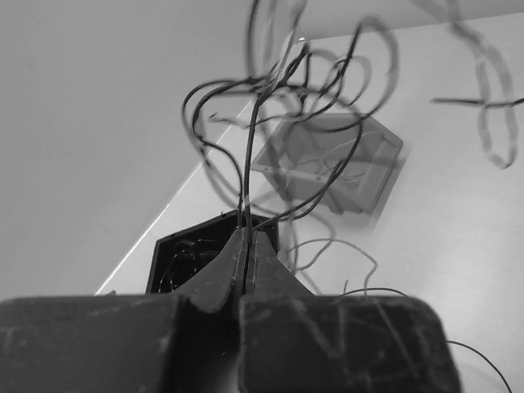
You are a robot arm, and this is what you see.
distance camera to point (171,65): 607 millimeters
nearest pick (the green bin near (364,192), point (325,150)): the green bin near (364,192)
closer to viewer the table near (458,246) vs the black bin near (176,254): the table
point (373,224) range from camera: 412 millimeters
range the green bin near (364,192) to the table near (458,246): 117 millimeters
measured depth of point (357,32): 667 millimeters
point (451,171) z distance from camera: 403 millimeters
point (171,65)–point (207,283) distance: 614 millimeters
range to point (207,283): 85 millimeters
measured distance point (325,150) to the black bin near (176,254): 284 millimeters
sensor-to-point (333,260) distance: 410 millimeters
